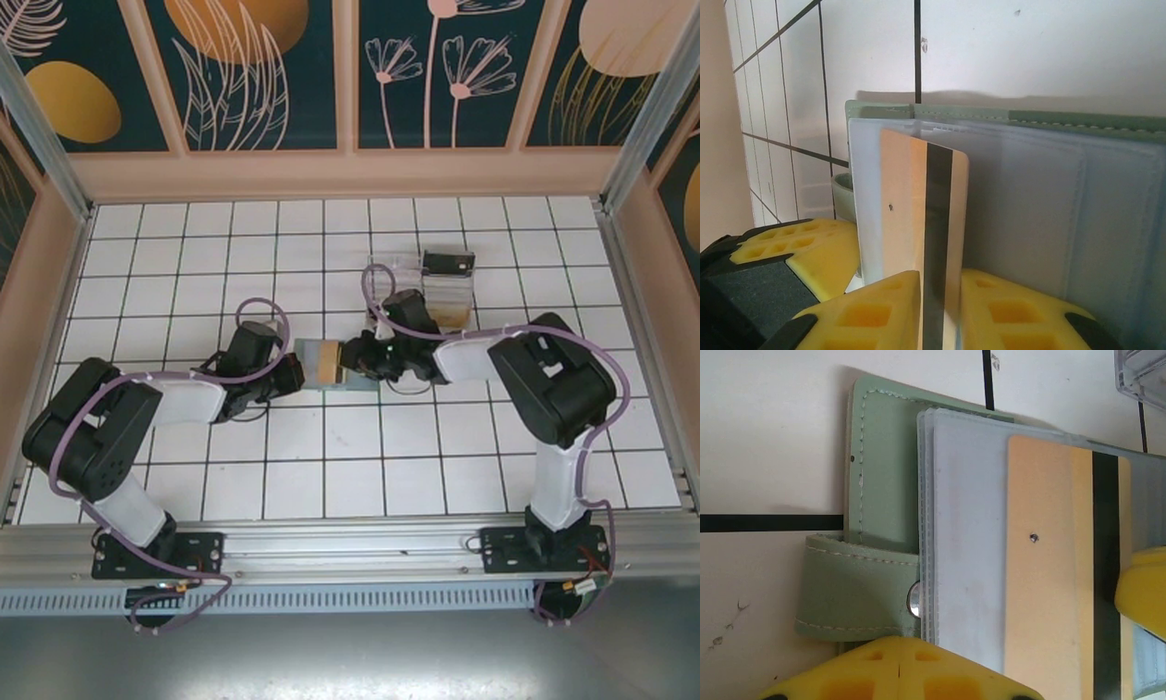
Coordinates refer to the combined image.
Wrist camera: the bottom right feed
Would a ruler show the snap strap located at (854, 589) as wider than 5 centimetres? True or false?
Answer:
False.
